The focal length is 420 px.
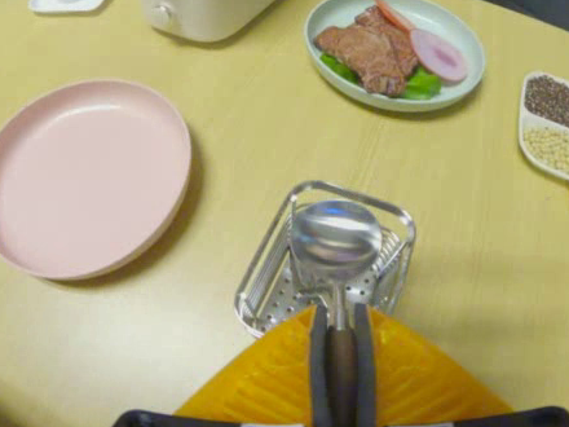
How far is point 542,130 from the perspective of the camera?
0.360 meters

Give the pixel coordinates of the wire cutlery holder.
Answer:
(283, 281)

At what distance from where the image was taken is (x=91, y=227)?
0.325m

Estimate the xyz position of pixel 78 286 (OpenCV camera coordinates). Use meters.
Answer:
(-0.168, 0.074, 0.312)

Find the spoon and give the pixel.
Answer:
(335, 240)

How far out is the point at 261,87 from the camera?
1.331 ft

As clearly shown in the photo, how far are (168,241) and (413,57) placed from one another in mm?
305

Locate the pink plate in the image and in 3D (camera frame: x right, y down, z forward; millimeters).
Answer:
(84, 176), at (-179, -30, 348)

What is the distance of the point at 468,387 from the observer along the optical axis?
9.2 centimetres

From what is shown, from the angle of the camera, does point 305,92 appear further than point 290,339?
Yes

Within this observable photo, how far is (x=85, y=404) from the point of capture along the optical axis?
26.9 centimetres

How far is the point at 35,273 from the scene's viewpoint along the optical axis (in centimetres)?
28.0

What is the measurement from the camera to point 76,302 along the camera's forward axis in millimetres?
307

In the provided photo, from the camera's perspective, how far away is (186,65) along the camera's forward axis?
1.374 ft

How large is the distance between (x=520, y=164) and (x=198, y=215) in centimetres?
30.1

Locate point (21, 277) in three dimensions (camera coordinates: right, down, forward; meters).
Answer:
(-0.228, 0.073, 0.312)

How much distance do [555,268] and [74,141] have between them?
0.453 metres

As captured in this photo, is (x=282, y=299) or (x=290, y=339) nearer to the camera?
(x=290, y=339)

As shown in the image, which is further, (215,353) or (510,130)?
(510,130)

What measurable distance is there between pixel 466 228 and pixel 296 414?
0.951 ft
